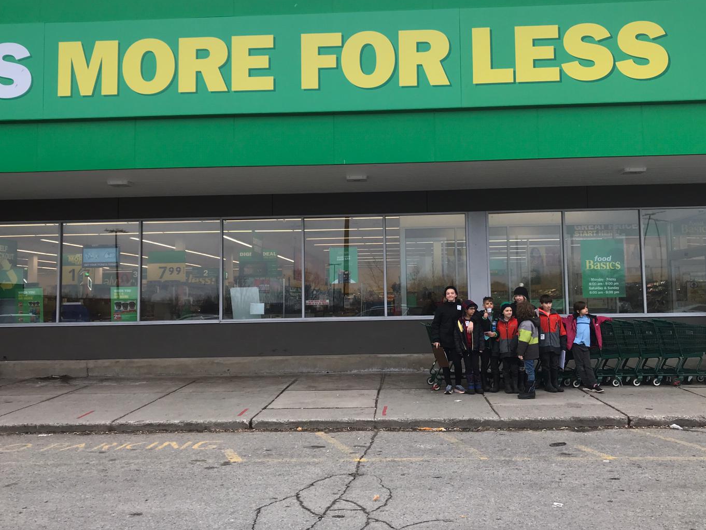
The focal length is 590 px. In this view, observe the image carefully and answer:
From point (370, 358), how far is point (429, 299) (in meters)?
1.71

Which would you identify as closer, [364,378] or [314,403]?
[314,403]

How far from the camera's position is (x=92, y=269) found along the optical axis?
12.9 m

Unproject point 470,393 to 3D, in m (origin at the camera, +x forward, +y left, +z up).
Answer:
(9.74, -1.92, -2.11)

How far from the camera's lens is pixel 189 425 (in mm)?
8249

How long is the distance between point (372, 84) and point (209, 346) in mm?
6256

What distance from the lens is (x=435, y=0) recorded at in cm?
1024

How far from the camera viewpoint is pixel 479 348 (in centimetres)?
967

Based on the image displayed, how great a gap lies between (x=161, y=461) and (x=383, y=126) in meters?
6.16

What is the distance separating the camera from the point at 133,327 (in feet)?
41.4

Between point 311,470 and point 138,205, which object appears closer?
point 311,470

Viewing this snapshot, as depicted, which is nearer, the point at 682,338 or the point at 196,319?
the point at 682,338

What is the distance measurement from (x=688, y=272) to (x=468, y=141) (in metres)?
5.96

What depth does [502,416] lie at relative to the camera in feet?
26.5

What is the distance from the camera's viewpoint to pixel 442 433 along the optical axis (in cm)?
769

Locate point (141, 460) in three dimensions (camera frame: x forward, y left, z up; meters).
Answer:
(6.74, 2.34, -2.16)

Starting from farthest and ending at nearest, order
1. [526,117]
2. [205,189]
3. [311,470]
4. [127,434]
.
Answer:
[205,189], [526,117], [127,434], [311,470]

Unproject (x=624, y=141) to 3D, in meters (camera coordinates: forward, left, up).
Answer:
(9.62, -4.48, 2.03)

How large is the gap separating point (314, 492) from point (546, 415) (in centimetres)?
392

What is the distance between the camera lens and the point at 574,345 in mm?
9860

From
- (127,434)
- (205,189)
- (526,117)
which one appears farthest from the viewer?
(205,189)

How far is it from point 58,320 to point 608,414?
10.8 m

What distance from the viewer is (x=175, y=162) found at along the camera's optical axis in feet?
33.3
